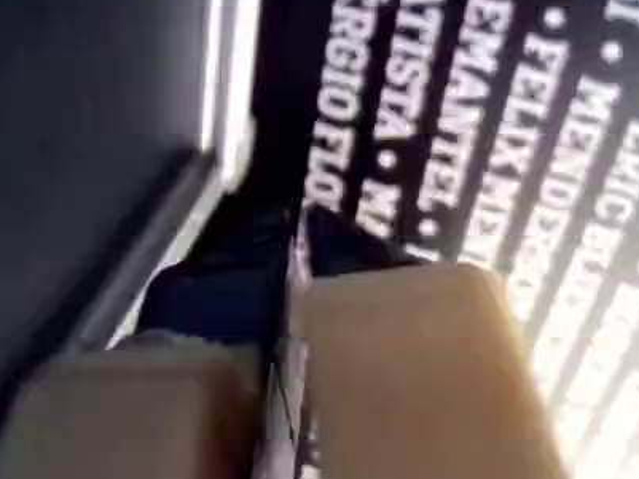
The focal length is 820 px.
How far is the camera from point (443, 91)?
0.617 m

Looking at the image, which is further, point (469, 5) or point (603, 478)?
point (603, 478)

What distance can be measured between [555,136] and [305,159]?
200 mm

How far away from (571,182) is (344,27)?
0.205 meters

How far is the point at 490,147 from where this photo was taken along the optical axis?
63.1cm

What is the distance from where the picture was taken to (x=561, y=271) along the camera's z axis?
2.204ft

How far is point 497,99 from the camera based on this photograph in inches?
23.93

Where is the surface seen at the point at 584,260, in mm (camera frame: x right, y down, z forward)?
(215, 16, 660)

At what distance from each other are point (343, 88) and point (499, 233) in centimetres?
17.1

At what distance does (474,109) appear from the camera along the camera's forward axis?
0.617 meters

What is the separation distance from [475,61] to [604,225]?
166 millimetres

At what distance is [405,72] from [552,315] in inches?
9.72

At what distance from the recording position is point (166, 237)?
525 millimetres

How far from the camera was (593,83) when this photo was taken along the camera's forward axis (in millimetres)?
580

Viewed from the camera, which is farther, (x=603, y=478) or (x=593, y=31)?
(x=603, y=478)

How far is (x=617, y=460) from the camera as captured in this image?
2.533 ft

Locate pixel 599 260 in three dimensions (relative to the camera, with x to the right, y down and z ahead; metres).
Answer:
(0.227, 0.016, 0.655)

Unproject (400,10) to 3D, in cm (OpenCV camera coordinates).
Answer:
(5.7, -16.0, 59.2)

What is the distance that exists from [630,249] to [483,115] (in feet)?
0.528

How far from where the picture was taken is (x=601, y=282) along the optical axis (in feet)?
2.187
